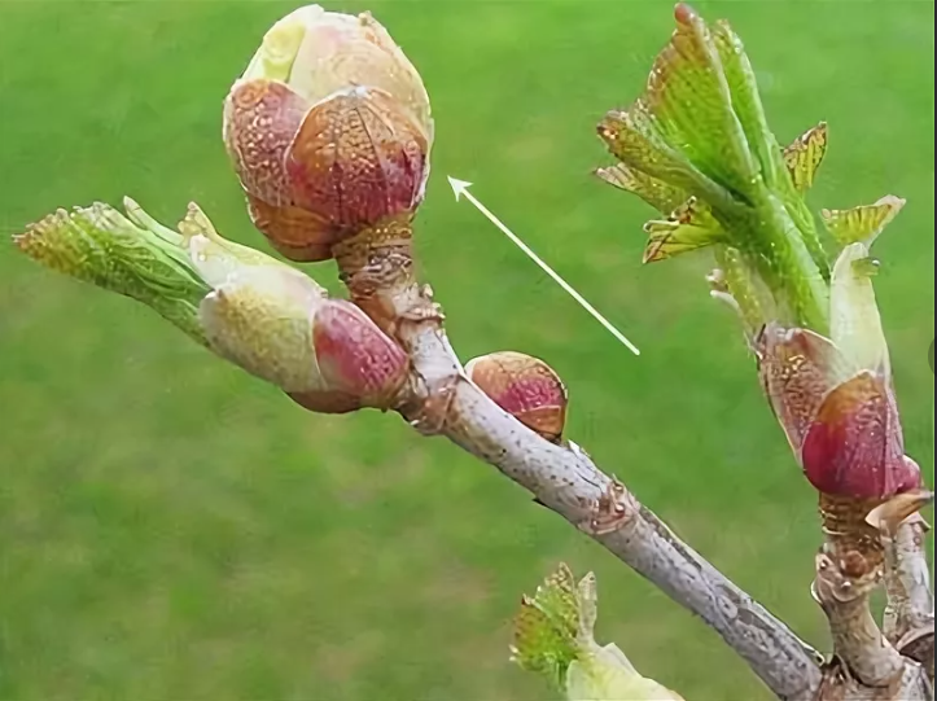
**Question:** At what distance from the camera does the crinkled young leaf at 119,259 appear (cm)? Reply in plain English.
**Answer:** The crinkled young leaf at 119,259 sits about 8.3 centimetres away.

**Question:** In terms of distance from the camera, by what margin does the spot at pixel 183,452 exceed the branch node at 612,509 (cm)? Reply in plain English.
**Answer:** Approximately 3.1 centimetres.

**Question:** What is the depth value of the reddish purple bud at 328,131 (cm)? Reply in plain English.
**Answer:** 8.3 centimetres or so.

